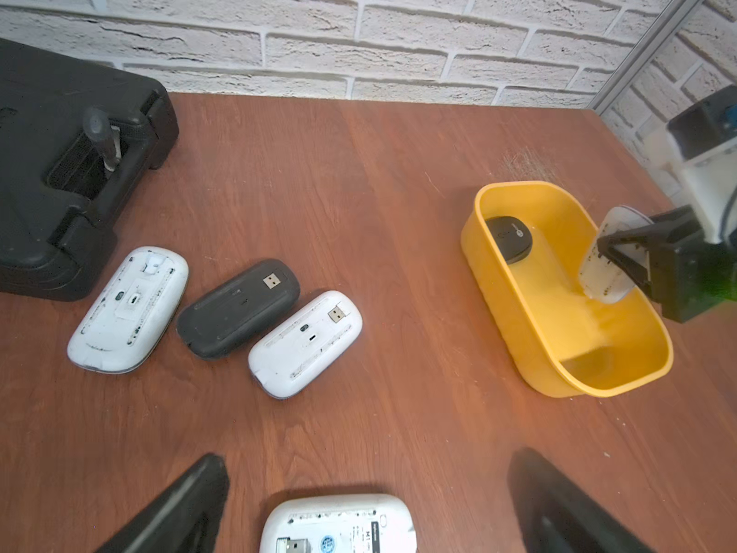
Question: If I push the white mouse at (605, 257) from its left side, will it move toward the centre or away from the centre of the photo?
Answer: away from the centre

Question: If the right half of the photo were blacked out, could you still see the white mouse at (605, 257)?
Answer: no

